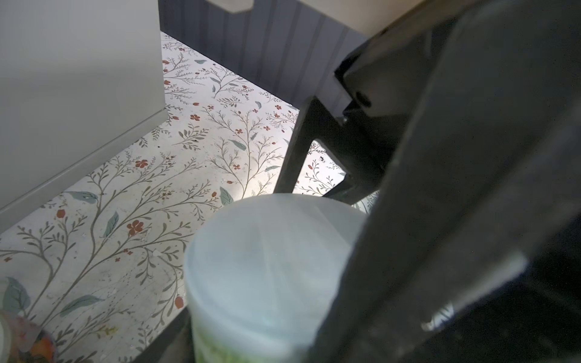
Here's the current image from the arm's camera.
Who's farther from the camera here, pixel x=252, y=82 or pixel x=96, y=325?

Pixel x=252, y=82 is more distant.

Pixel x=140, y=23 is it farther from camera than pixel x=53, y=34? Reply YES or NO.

YES.

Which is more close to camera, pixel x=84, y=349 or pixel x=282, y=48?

Pixel x=84, y=349, by the look of it.

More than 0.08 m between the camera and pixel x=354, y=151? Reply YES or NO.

YES.

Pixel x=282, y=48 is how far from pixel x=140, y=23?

The distance is about 0.36 m.

